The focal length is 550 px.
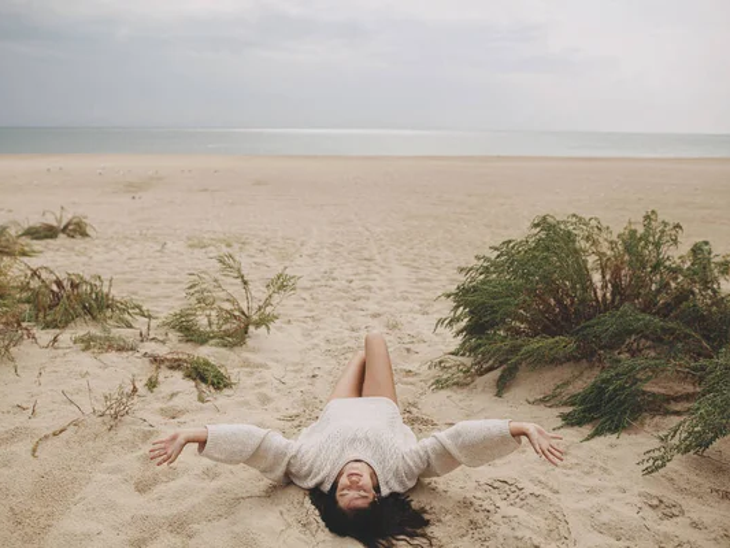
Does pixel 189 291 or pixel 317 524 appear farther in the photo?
pixel 189 291

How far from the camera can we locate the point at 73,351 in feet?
13.3

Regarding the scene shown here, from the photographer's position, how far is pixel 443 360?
169 inches

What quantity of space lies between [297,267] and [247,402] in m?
4.02

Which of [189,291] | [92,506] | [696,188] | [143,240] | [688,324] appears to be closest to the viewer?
[92,506]

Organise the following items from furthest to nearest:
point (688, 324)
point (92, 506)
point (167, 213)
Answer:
point (167, 213), point (688, 324), point (92, 506)

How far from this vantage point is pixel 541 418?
11.5 ft

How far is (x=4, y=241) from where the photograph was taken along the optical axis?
7063 millimetres

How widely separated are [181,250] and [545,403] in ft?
20.8

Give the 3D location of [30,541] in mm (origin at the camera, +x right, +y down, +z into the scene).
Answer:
(-1480, 1186, 2424)

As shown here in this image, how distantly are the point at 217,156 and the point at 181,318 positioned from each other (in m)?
34.0

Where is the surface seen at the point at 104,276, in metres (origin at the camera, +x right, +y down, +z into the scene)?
(-3.18, 0.03, 6.70)

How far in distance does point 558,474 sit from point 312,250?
6395mm

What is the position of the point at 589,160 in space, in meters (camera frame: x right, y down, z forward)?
(13.51, -6.80, 33.67)

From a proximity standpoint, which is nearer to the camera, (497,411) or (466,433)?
(466,433)

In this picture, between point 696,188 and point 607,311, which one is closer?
point 607,311

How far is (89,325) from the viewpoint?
15.1ft

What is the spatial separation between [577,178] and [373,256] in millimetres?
14845

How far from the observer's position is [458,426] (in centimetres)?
269

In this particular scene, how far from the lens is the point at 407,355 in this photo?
4.78 metres

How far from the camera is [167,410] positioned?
3.52 metres

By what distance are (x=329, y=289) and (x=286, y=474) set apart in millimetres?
3832

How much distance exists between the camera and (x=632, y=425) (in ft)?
10.6
